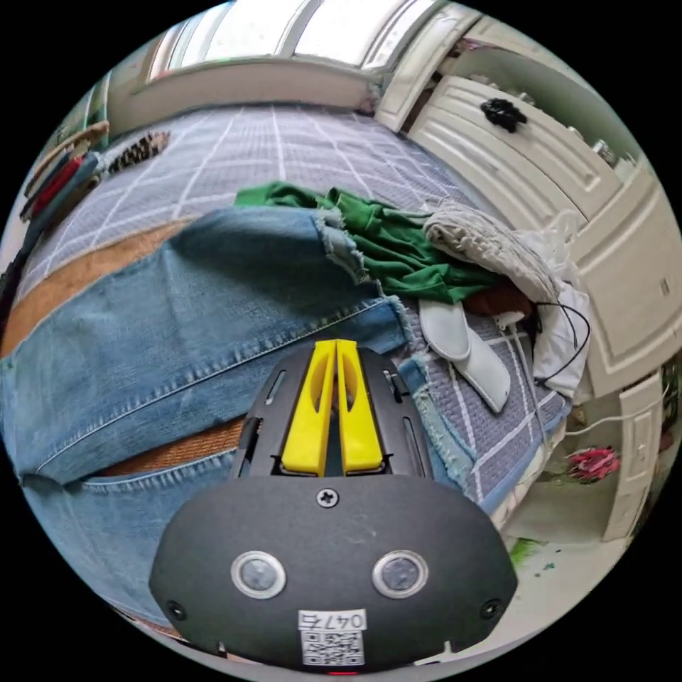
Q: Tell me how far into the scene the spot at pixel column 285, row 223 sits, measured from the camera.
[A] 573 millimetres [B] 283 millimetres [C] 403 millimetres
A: [B] 283 millimetres
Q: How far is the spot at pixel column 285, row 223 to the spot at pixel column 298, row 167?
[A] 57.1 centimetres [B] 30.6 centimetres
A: [A] 57.1 centimetres
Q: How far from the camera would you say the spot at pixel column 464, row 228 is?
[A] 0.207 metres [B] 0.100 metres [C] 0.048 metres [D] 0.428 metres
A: [D] 0.428 metres
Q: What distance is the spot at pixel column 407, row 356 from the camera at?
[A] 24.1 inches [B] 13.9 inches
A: [B] 13.9 inches
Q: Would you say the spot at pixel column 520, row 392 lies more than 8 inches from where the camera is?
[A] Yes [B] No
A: [A] Yes
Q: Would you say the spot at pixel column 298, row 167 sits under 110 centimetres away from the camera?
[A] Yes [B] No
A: [A] Yes
